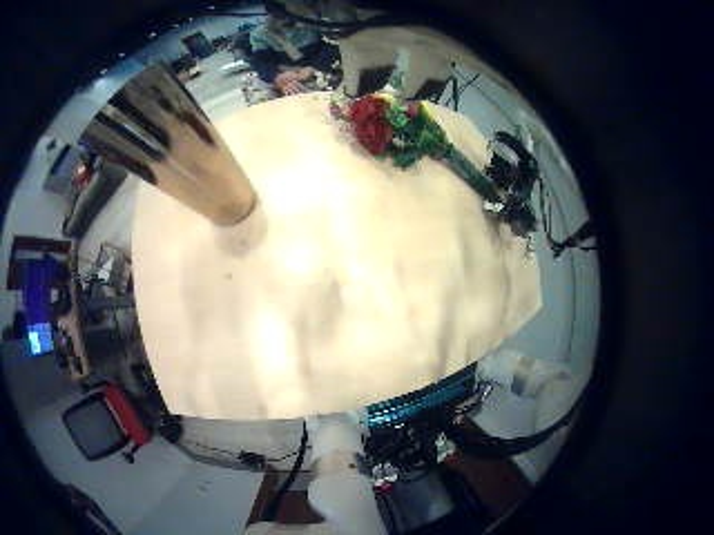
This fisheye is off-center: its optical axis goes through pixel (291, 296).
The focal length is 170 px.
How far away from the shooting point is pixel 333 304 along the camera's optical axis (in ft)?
0.882

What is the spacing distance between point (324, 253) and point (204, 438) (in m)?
1.688

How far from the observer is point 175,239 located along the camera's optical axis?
30.3 cm

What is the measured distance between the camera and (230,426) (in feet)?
3.156

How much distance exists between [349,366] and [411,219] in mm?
289

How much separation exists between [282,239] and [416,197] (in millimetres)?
272

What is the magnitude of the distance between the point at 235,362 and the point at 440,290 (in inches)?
15.98

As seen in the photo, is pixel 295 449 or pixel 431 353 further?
pixel 295 449

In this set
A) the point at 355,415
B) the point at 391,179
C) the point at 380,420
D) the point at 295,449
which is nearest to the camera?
the point at 391,179

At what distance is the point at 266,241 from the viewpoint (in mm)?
279

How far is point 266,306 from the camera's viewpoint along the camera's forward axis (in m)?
0.282

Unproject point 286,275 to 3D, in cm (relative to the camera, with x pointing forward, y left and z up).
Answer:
(27.7, 1.3, 3.6)

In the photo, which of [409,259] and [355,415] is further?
[355,415]

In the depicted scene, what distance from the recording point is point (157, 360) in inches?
12.60

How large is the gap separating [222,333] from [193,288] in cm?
10.7

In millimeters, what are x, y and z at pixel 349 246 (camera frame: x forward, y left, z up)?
(263, -91, 84)

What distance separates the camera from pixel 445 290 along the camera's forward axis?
0.243 m

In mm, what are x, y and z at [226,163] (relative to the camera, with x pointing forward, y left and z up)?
(162, 84, 165)

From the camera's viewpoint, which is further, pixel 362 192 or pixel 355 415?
pixel 355 415

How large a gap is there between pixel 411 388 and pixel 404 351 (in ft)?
0.286

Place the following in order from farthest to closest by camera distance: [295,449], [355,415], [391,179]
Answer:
1. [295,449]
2. [355,415]
3. [391,179]

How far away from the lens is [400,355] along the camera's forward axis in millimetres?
257

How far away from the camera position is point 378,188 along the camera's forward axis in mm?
253
